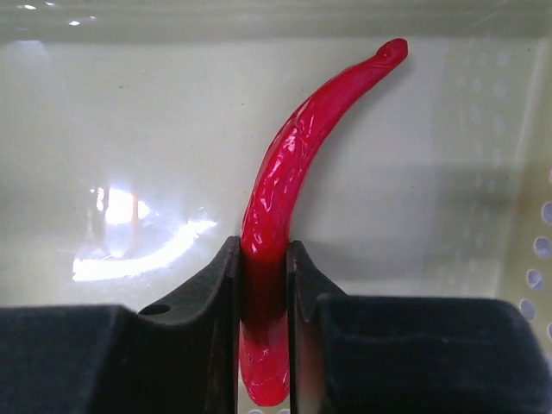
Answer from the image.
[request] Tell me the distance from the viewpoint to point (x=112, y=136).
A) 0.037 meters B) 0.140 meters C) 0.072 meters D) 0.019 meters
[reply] B)
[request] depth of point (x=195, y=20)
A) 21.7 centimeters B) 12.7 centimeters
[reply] B)
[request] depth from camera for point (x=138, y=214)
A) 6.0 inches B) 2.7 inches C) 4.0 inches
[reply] A)
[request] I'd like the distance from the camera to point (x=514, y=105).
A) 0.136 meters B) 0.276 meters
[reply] A)
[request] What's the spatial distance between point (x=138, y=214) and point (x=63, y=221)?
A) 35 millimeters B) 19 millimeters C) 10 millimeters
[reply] A)
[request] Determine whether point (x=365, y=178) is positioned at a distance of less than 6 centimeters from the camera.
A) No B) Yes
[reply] A)
